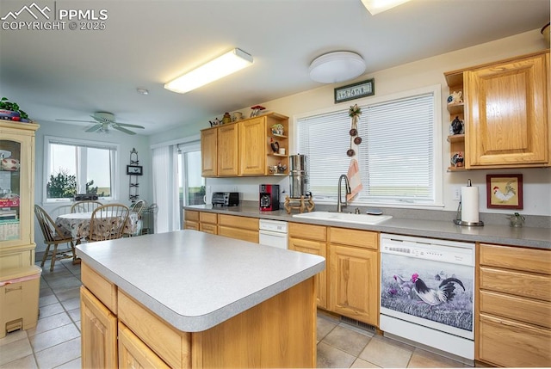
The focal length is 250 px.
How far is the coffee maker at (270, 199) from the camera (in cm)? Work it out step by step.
Edge pixels: (269, 184), (269, 211)
True size ≈ 35.0 cm
Apparent size = 211 − 184 = 27 px
Depth = focal length × true size ÷ apparent size = 250 × 35.0 ÷ 27 = 324.1 cm
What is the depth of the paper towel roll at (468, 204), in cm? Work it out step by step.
Edge pixels: (470, 186), (470, 223)
True size ≈ 28.5 cm
Apparent size = 223 − 186 = 37 px
Depth = focal length × true size ÷ apparent size = 250 × 28.5 ÷ 37 = 192.6 cm
